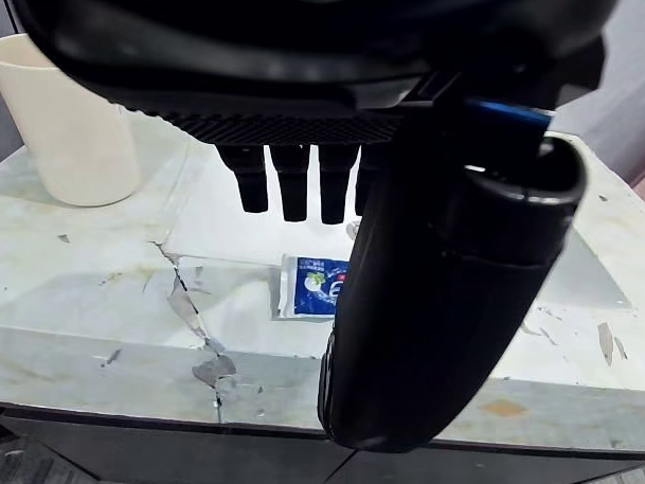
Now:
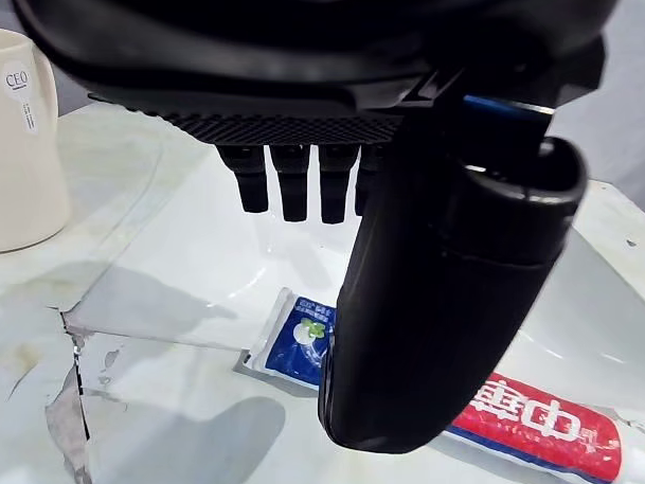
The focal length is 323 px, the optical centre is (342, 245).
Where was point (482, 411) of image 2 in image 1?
hidden
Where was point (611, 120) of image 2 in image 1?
hidden
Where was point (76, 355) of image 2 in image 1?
[176, 269]
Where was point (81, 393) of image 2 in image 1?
[185, 290]
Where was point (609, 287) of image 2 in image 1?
hidden
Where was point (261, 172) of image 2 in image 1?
on the gripper
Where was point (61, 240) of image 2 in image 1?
[139, 197]
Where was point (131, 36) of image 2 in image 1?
on the gripper
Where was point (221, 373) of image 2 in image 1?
[270, 279]
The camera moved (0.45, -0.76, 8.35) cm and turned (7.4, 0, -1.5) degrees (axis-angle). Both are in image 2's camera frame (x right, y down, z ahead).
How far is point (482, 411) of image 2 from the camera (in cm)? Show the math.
In image 1: hidden, so can't triangulate
Depth by eye ≈ 15.1 cm
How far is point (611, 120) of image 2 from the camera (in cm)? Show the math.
In image 1: hidden, so can't triangulate
Depth by eye ≈ 49.4 cm
